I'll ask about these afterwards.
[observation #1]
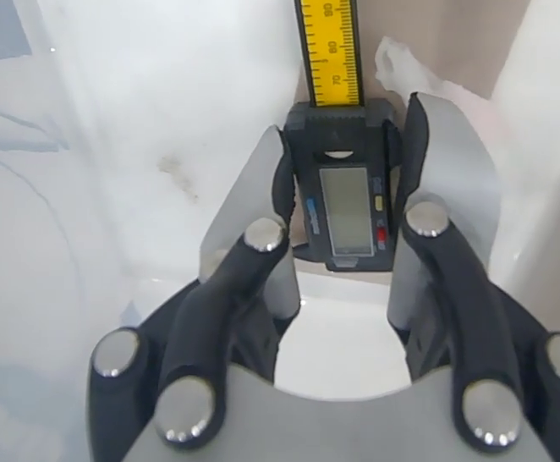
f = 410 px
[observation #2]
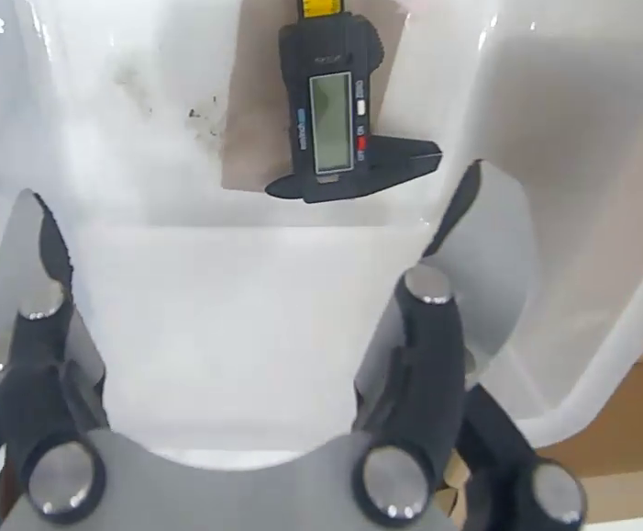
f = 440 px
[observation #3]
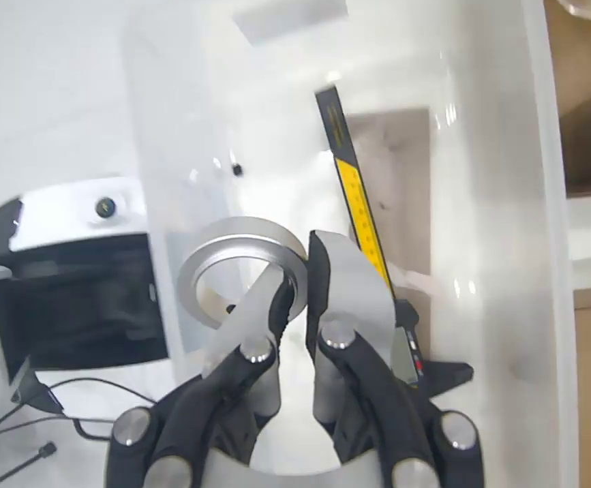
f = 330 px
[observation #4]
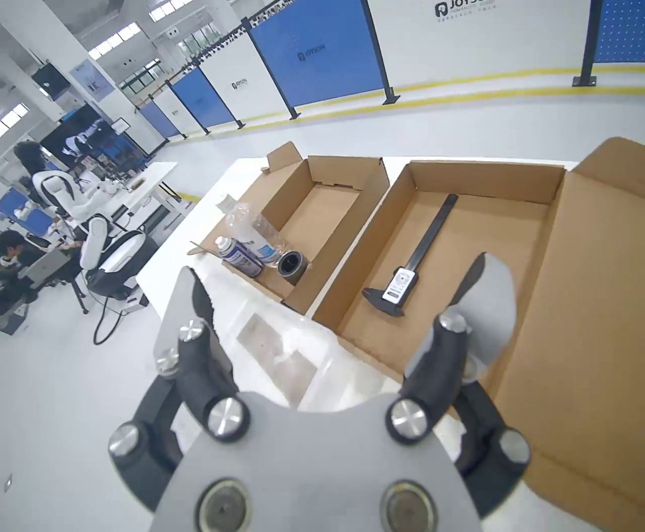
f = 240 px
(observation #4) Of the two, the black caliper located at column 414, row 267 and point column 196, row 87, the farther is point column 196, row 87.
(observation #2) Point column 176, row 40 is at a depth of 14.5 cm.
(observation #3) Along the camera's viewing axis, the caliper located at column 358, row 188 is 23.8 cm out.
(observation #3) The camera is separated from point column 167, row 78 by 19.7 cm.
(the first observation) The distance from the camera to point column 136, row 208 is 17.3 cm.
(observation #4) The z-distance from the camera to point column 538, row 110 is 143.4 cm.
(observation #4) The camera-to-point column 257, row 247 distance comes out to 44.9 cm.
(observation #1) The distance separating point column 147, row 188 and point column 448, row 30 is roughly 12.2 cm.
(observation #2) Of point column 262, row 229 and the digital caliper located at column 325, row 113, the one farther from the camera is point column 262, row 229.
